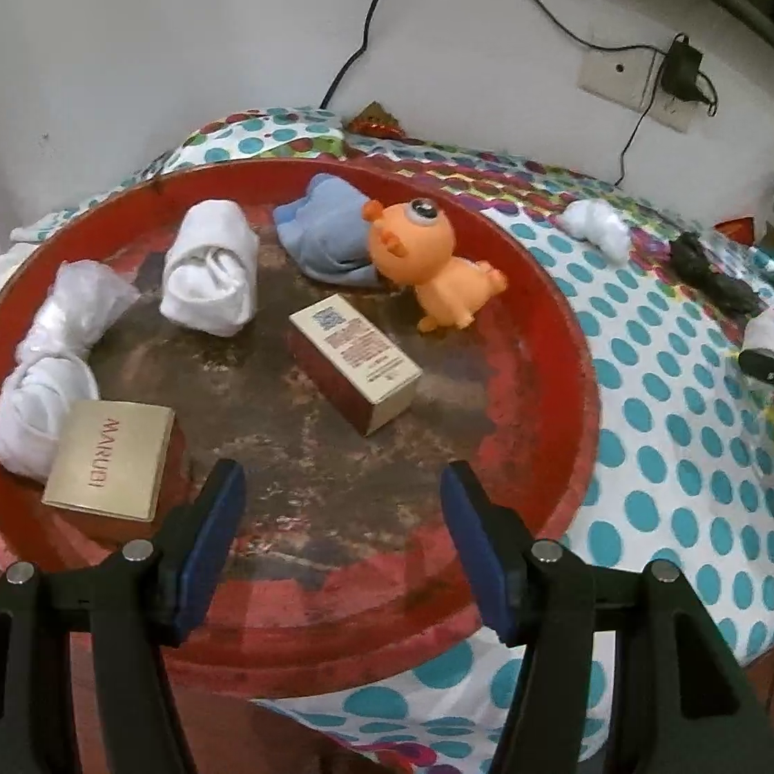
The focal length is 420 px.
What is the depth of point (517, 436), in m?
0.19
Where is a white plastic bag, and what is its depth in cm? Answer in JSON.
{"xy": [90, 295], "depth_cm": 18.8}
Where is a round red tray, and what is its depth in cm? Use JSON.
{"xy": [342, 588], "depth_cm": 14.4}
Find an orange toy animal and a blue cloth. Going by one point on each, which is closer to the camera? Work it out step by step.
Orange toy animal: at (411, 239), depth: about 19.6 cm
Blue cloth: at (323, 230), depth: about 24.1 cm
Depths: 19.6 < 24.1
Closer to the camera: orange toy animal
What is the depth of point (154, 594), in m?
0.07
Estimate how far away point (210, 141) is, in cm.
35.9
